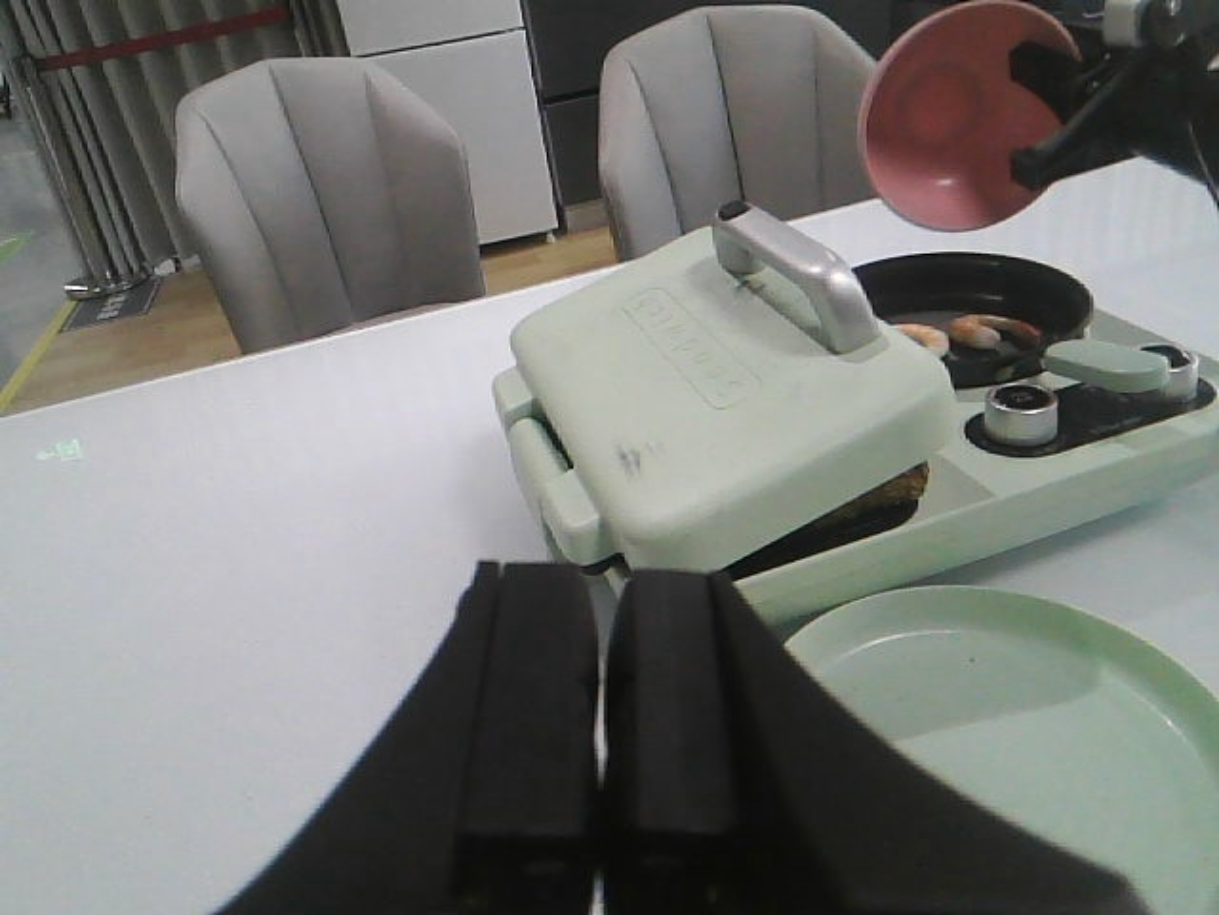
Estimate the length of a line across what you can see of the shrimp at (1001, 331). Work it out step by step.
Actual size: about 5.3 cm
Endpoints: (949, 331), (1040, 331)
Size in pixels = 1040 - 949 = 91 px
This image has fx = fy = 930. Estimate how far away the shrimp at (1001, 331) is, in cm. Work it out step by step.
Distance from the camera = focal length * actual size / size in pixels = 930 * 5.3 / 91 = 54.2 cm
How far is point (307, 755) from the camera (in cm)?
43.3
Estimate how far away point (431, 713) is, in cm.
8.2
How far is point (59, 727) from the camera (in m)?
0.473
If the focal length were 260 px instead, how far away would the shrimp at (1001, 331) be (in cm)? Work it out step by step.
Distance from the camera = focal length * actual size / size in pixels = 260 * 5.3 / 91 = 15.1 cm
